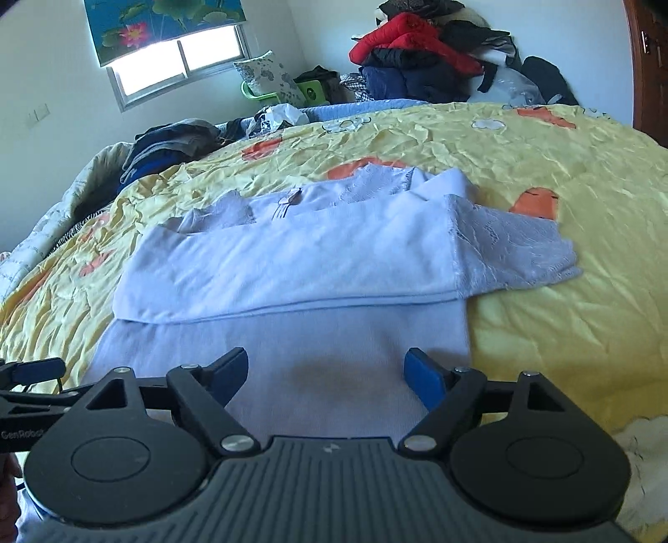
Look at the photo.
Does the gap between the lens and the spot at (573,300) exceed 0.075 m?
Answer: yep
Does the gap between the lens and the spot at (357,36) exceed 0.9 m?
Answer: yep
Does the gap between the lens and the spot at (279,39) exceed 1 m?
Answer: yep
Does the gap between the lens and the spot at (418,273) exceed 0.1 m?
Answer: yep
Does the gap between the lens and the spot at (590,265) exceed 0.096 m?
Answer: yep
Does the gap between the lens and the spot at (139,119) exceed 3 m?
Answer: nope
